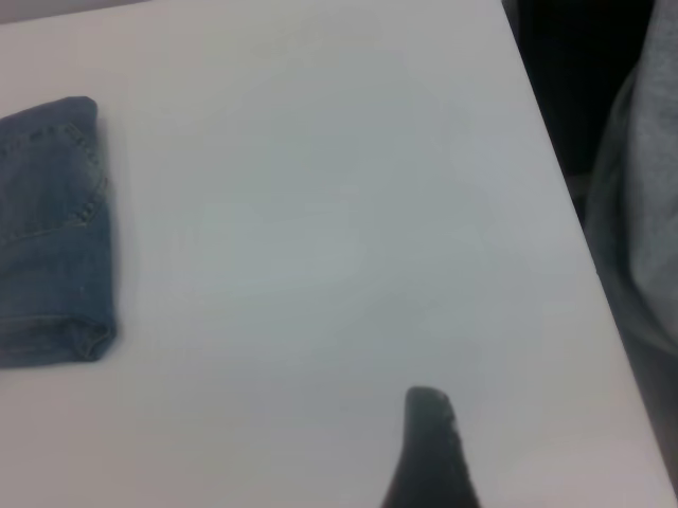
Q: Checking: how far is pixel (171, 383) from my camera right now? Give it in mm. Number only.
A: 446
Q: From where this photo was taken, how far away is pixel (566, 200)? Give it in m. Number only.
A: 0.488
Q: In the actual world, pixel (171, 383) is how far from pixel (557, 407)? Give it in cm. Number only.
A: 25.5
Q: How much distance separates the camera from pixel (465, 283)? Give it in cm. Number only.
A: 45.9
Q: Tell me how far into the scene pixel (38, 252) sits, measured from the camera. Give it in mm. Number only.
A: 506
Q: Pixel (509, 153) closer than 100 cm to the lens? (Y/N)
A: Y
